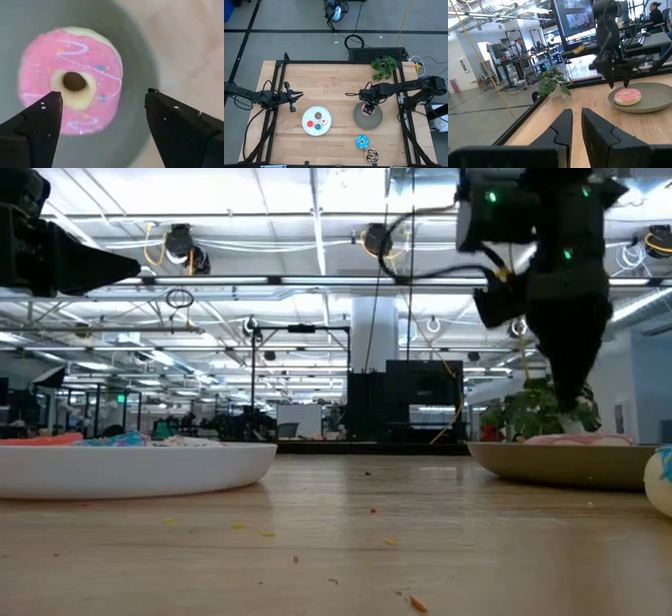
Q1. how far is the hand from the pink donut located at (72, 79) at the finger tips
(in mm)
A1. Approximately 40 mm.

